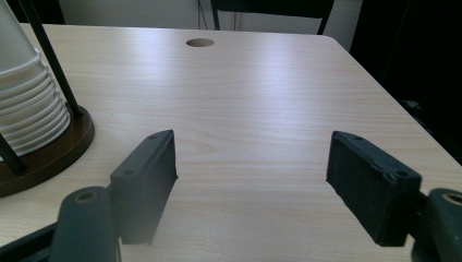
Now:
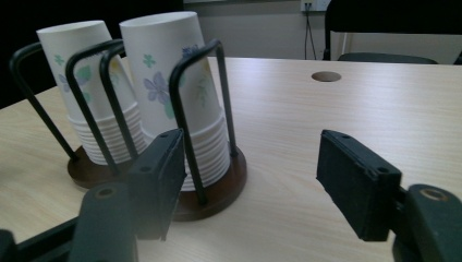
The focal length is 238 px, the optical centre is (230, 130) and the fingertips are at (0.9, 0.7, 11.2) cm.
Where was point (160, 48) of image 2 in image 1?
out of view
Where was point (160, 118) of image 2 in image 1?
out of view
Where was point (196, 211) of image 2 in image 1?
[7, 181]
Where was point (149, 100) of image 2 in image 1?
out of view
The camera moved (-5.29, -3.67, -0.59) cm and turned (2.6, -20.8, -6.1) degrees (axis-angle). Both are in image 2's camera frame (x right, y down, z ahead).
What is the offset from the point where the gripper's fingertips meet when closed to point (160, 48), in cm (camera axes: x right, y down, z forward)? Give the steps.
Match in image 1: out of view, so can't triangulate
Depth ≈ 14.9 cm
Right of the camera = (x - centre x) × depth / focal length = (160 - 230) × 14.9 / 238 = -4.4 cm
Down from the camera = (y - centre y) × depth / focal length = (48 - 130) × 14.9 / 238 = -5.1 cm
Offset = (right, down, depth) - fingertips = (-4.4, -5.1, 14.9) - (0.9, 0.7, 11.2) = (-5.3, -5.8, 3.7) cm
Is that point where the fingertips would close? no
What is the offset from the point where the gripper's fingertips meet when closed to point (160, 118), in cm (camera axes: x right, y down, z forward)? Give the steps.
Match in image 1: out of view, so can't triangulate
Depth ≈ 17.3 cm
Right of the camera = (x - centre x) × depth / focal length = (160 - 230) × 17.3 / 238 = -5.1 cm
Down from the camera = (y - centre y) × depth / focal length = (118 - 130) × 17.3 / 238 = -0.9 cm
Offset = (right, down, depth) - fingertips = (-5.1, -0.9, 17.3) - (0.9, 0.7, 11.2) = (-6.0, -1.6, 6.1) cm
Is that point where the fingertips would close? no
